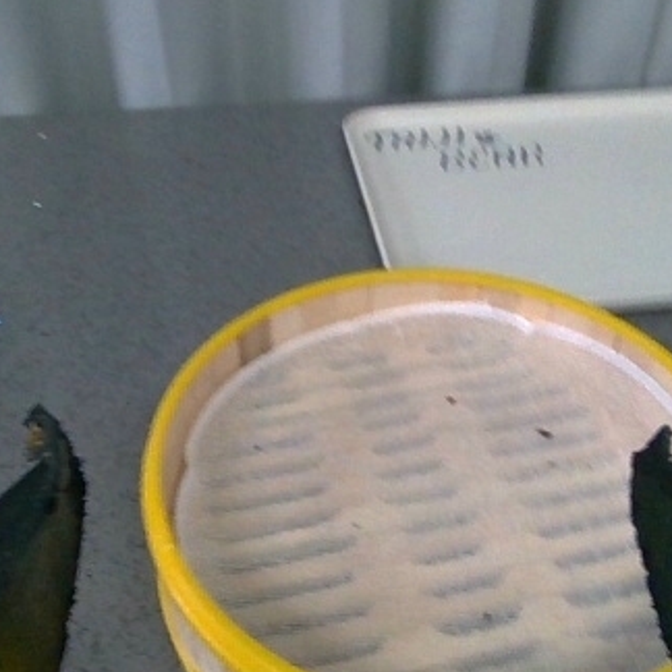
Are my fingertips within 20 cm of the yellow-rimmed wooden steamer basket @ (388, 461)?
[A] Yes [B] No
B
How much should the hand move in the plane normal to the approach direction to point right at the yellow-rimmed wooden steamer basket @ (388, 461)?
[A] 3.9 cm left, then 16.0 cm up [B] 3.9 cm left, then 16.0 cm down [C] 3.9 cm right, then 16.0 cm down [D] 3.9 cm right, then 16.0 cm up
C
